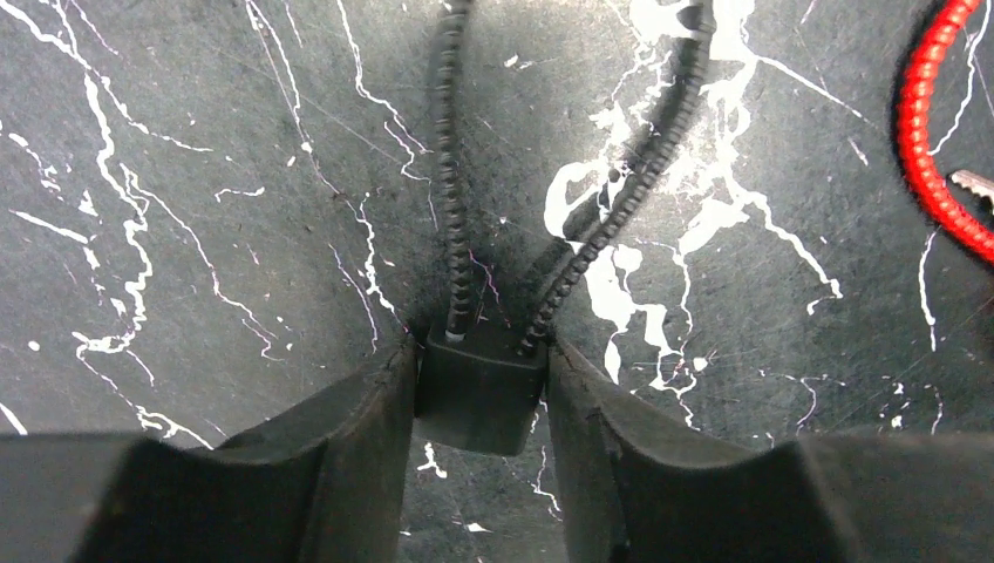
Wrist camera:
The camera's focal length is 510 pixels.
To fit around the black padlock, the fingers should spread three centimetres.
From the lens, the black padlock is about fourteen centimetres away.
